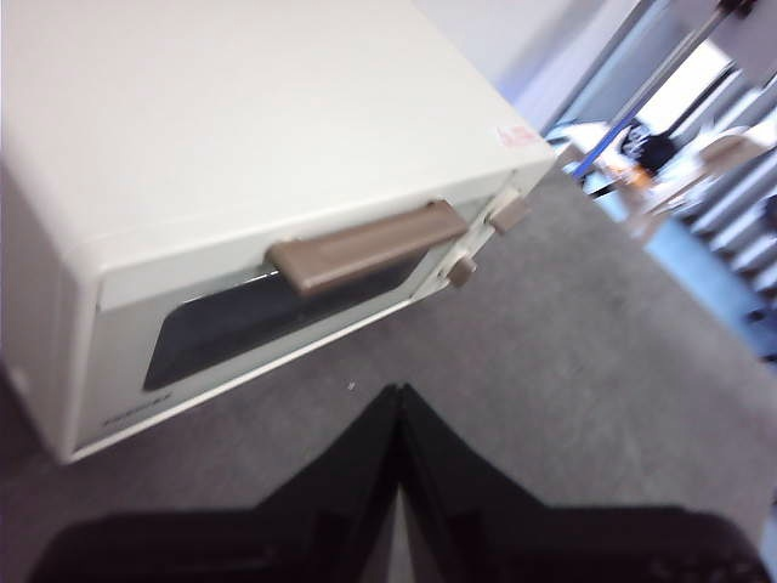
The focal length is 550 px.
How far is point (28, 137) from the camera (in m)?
0.208
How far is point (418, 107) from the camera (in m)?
0.368
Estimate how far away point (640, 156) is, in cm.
188.8
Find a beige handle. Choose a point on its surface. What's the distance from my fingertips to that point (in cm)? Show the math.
Where the fingertips would meet: pixel (401, 424), depth ≈ 12.3 cm
Beige handle: pixel (363, 247), depth ≈ 28.0 cm
Forward = object depth − fingertip depth = 28.0 − 12.3 = 15.7 cm
Right of the fingertips ≈ -1.8 cm
Down from the fingertips ≈ -5.3 cm
Total distance = √(forward² + right² + down²) = √(15.7² + (-1.8)² + (-5.3)²) = 16.7 cm
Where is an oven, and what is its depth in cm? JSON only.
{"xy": [242, 181], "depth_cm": 24.8}
